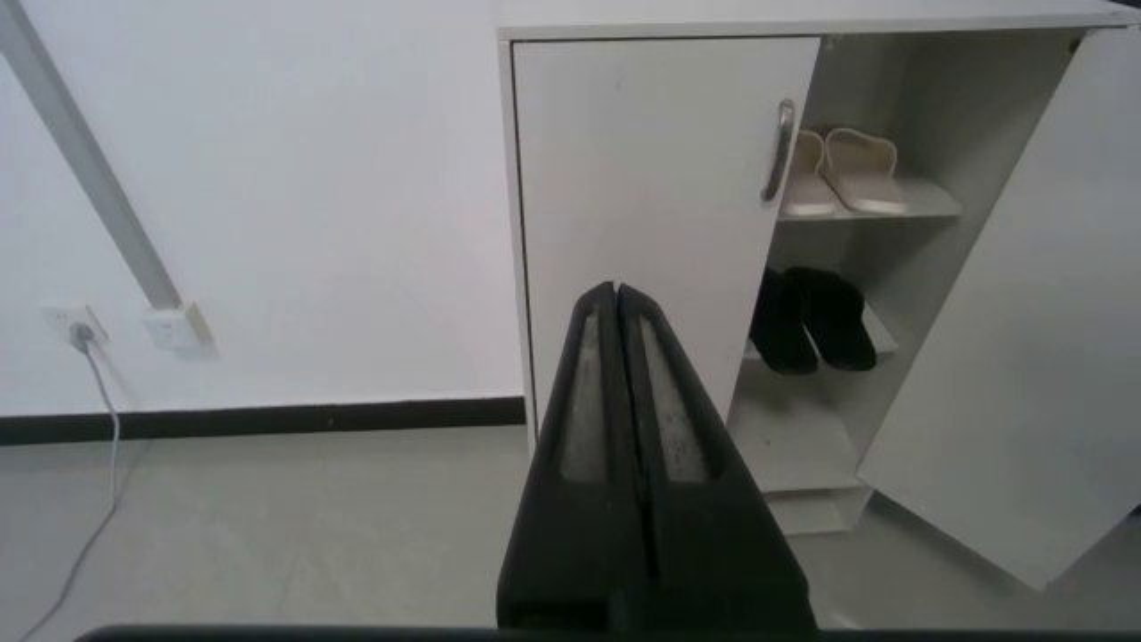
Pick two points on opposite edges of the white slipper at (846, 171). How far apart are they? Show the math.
True size ≈ 7.8 cm
Edge pixels: (820, 171), (894, 171)
Apparent size = 894 - 820 = 74 px
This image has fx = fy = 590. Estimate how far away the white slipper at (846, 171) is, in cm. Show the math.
Depth = focal length × true size / apparent size = 590 × 7.8 / 74 = 62.2 cm
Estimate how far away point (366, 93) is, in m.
0.676
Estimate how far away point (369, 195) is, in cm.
75.4
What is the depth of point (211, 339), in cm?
88.5
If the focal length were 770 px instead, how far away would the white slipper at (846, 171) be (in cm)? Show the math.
Depth = focal length × true size / apparent size = 770 × 7.8 / 74 = 81.2 cm
